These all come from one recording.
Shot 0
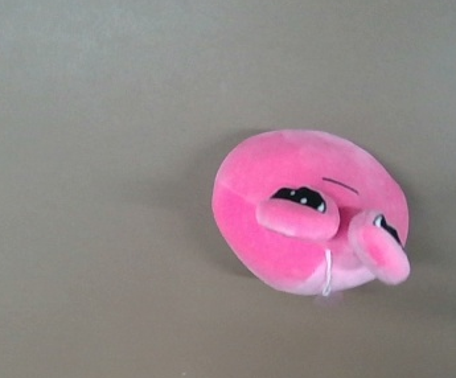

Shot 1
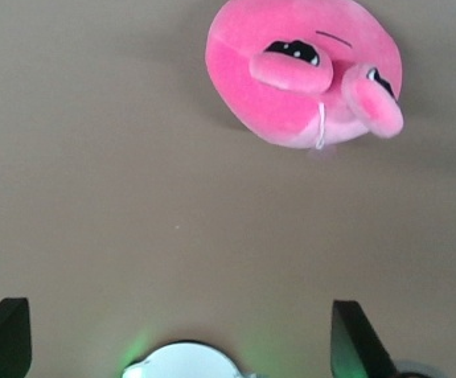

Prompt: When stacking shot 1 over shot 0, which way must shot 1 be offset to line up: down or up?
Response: Down

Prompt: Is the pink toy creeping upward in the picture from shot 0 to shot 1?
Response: Yes

